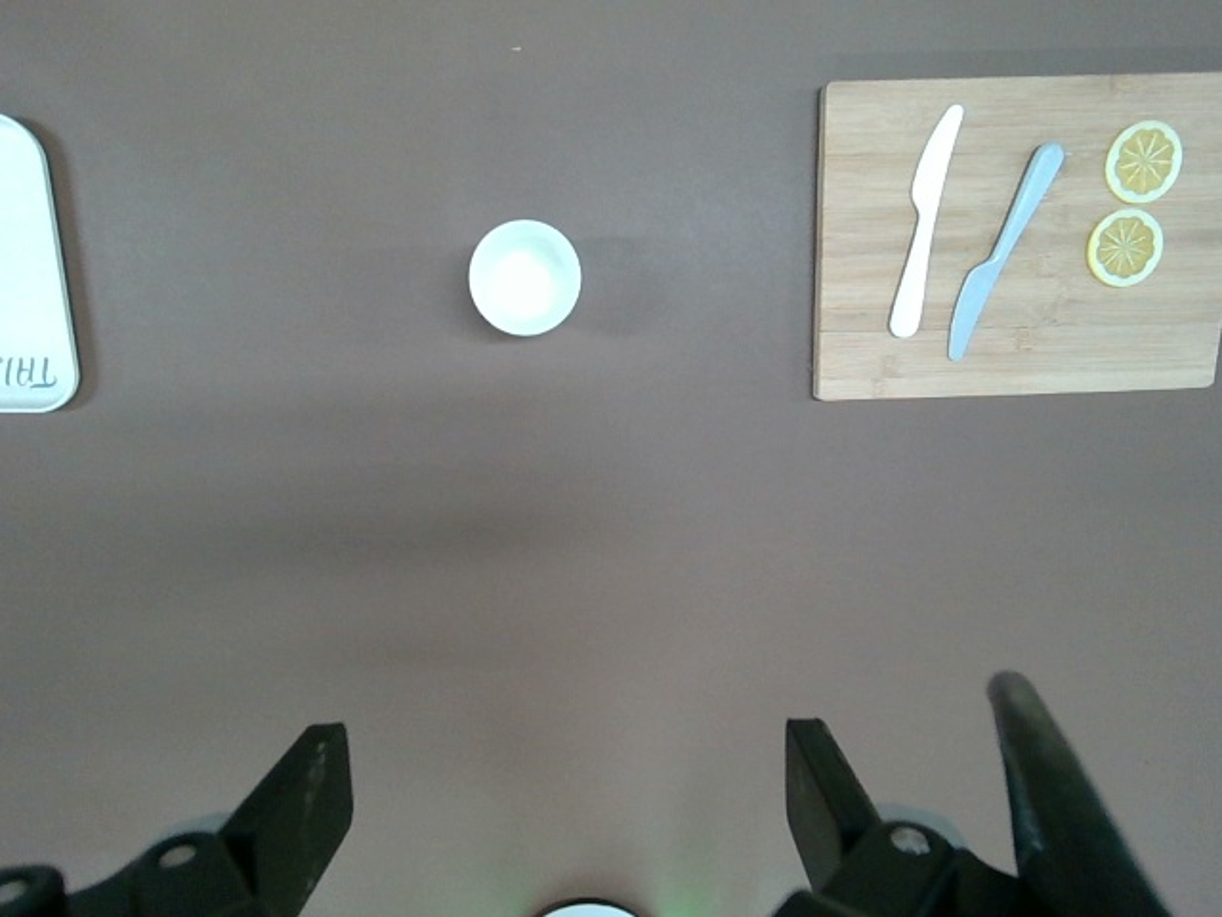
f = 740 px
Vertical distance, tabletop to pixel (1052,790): 51.3 centimetres
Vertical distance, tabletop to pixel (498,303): 6.9 centimetres
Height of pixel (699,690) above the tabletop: 0.0 centimetres
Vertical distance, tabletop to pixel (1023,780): 50.9 centimetres
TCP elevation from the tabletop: 45.4 centimetres
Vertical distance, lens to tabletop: 60.1 centimetres
